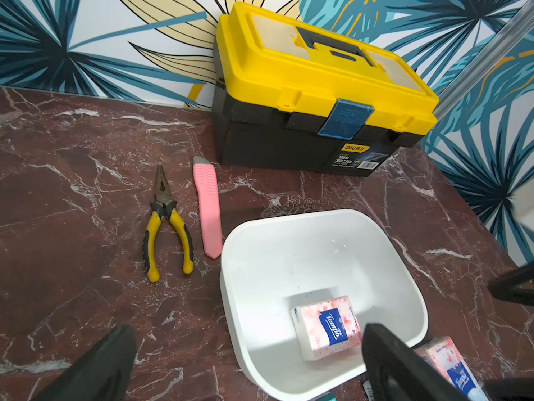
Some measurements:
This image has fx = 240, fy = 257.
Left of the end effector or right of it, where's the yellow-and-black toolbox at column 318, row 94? right
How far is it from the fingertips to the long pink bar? roughly 257 mm
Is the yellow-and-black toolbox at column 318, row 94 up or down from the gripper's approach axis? up
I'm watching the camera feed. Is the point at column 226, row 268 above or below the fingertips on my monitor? above
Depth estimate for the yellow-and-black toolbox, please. roughly 317 mm
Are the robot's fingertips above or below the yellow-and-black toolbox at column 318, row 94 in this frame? below
